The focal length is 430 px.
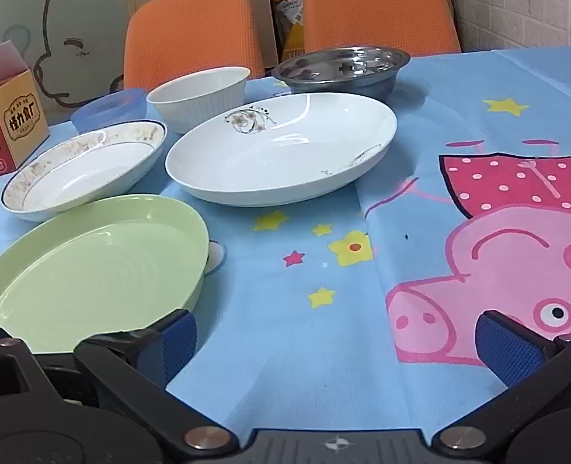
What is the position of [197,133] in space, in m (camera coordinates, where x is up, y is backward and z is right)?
(0.083, -0.363, -0.077)

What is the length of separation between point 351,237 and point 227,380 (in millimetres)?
111

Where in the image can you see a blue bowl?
[110,109]

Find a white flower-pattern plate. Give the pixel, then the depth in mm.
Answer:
[281, 152], 359 mm

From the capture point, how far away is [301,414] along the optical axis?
161 mm

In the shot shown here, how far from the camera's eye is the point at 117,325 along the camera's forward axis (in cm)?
22.0

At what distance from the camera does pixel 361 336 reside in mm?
188

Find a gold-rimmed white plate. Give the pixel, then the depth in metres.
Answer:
(86,169), 0.410 metres

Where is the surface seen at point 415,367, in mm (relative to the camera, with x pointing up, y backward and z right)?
(-55, -164, 51)

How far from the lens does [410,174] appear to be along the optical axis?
0.958ft

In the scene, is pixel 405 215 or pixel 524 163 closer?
pixel 405 215

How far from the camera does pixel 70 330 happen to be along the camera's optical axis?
0.223 metres

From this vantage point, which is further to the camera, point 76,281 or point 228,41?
point 228,41

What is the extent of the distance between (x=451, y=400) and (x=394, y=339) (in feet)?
0.129

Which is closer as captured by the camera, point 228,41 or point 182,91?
point 182,91

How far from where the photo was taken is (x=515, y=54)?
50.7cm

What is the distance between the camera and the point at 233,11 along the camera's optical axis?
89.0 centimetres

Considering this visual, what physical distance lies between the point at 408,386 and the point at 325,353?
0.132ft

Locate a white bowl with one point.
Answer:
(198, 97)

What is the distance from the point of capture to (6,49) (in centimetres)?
47.2

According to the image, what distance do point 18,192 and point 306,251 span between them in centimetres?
29.8

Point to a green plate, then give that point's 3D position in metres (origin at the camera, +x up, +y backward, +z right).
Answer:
(89,271), at (-0.027, -0.265, -0.129)

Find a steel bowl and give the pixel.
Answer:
(343, 67)
